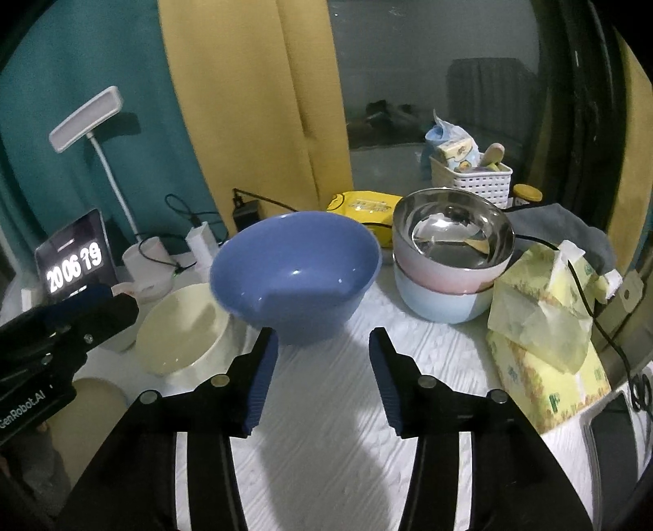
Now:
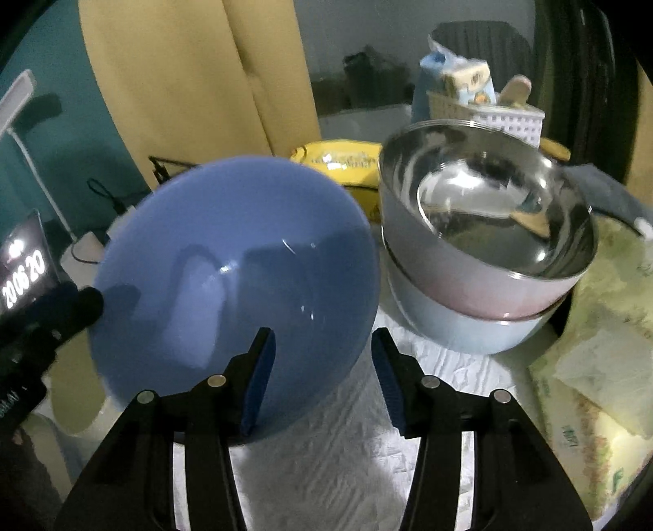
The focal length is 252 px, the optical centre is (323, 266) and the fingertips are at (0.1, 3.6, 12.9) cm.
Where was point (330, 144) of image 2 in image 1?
[361, 193]
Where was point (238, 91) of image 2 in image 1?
[298, 148]
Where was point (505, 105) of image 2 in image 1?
[483, 167]
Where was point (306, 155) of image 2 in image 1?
[344, 201]
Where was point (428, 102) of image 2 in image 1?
[430, 163]
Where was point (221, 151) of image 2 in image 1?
[282, 188]
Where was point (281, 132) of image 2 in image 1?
[326, 180]
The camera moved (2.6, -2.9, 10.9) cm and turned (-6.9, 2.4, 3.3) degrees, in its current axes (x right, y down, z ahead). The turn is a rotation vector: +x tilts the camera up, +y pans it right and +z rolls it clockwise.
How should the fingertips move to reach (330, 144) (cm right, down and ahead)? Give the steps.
Same point in image 1: (361, 193)
Lens distortion: too large to triangulate
Depth by eye ~ 23.1 cm
Right of the camera ~ 0.8 cm
Down from the camera ~ -12.2 cm
Offset = (right, down, depth) - fingertips = (0.8, -12.2, 23.1) - (0.1, 3.6, 12.9) = (0.7, -15.8, 10.2) cm
If I closed now, would that point be between the fingertips? no
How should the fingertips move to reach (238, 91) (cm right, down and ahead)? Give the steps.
Same point in image 1: (298, 148)
Lens distortion: too large to triangulate
Depth by eye ~ 19.2 cm
Right of the camera ~ -8.3 cm
Down from the camera ~ -17.2 cm
Offset = (right, down, depth) - fingertips = (-8.3, -17.2, 19.2) - (0.1, 3.6, 12.9) = (-8.4, -20.8, 6.3) cm
If I closed now, would that point be between the fingertips? no
